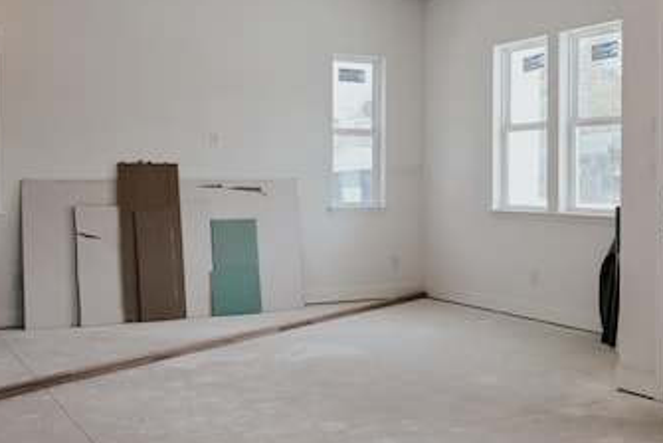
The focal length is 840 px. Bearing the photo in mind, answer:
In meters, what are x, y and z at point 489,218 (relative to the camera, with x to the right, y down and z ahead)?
(1.40, -0.03, 7.37)

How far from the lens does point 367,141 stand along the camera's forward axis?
8157 millimetres

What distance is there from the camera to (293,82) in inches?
304

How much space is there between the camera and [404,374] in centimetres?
496

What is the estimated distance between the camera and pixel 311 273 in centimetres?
782

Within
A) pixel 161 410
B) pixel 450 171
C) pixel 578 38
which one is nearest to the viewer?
pixel 161 410

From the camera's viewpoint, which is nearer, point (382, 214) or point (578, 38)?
point (578, 38)

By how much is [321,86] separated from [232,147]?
1.05 metres

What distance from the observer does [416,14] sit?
8.18m

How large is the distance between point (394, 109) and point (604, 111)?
7.75 feet

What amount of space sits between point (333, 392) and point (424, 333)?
6.08ft

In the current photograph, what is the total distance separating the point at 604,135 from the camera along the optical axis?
6289mm

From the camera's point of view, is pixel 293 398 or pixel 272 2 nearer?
pixel 293 398

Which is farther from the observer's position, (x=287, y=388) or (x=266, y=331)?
(x=266, y=331)

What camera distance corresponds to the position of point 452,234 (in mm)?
7880

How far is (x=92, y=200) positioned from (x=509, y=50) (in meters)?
3.74

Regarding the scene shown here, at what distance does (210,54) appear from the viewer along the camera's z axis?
290 inches

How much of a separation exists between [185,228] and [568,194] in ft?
10.4

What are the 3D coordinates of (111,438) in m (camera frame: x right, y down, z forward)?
(-0.96, 0.95, 3.80)

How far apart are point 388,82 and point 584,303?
2942mm

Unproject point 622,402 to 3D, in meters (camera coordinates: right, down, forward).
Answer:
(1.50, 0.93, 4.31)

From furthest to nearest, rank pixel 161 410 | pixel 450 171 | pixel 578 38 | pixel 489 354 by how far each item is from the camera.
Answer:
pixel 450 171, pixel 578 38, pixel 489 354, pixel 161 410

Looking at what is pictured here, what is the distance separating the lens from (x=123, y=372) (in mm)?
5083
